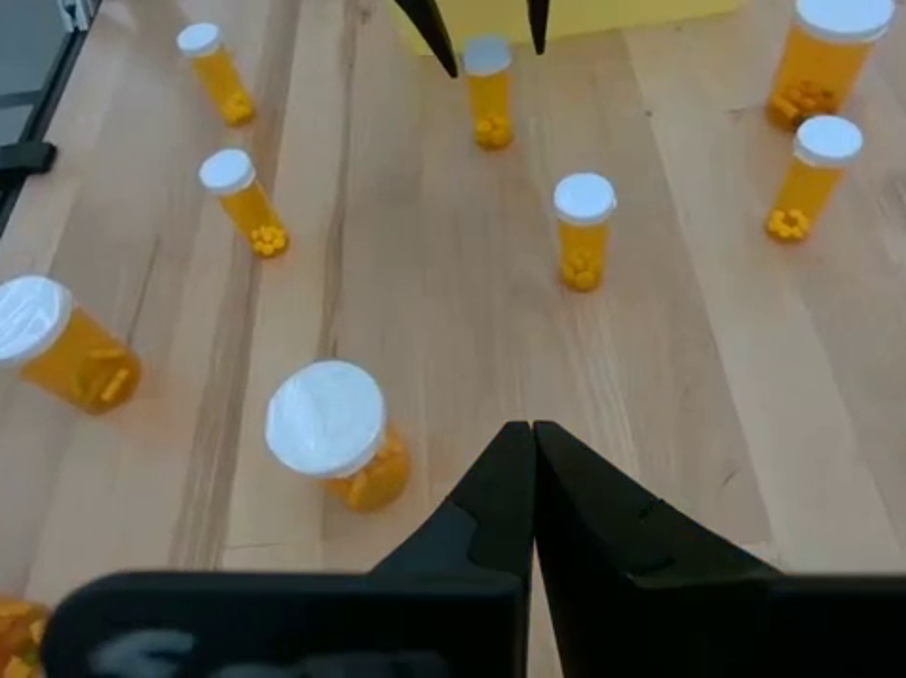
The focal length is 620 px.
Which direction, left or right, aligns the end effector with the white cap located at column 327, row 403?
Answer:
Left.
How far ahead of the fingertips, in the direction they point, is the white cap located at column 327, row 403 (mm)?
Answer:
Roughly 110 millimetres.
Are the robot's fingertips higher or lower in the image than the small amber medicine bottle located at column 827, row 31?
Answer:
The robot's fingertips are lower in the image.
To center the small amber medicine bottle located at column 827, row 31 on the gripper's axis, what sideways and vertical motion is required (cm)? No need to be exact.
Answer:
It's 16 centimetres to the right and 9 centimetres up.
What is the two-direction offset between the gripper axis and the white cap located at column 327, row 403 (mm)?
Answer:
To line the gripper up with the white cap located at column 327, row 403 in its own frame, it should move 63 millimetres to the left and 48 millimetres down.
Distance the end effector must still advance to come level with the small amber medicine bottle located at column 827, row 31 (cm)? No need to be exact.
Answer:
Approx. 23 centimetres.
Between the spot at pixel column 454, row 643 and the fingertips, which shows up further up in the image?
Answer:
The fingertips are further up in the image.
